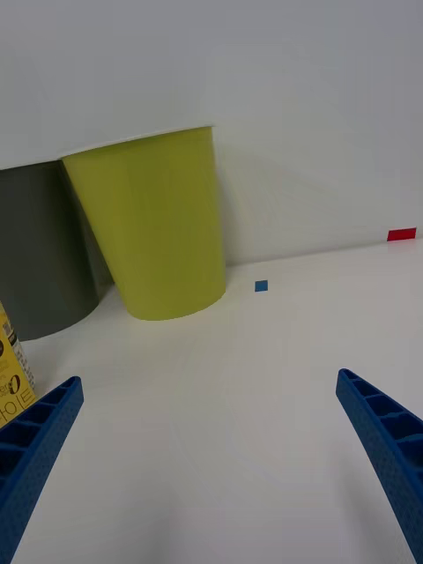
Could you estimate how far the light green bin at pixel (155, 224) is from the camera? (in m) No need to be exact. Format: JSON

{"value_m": 0.41}

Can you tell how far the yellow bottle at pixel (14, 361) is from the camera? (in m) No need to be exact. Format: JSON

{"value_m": 0.32}

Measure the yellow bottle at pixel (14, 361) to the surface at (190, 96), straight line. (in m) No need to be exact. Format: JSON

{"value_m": 0.42}

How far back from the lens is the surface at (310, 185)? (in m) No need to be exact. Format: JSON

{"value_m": 0.55}

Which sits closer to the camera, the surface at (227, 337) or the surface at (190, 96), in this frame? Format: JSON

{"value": "surface at (227, 337)"}

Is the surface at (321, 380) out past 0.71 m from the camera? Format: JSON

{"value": false}

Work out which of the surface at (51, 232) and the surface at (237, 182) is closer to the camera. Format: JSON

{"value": "surface at (51, 232)"}

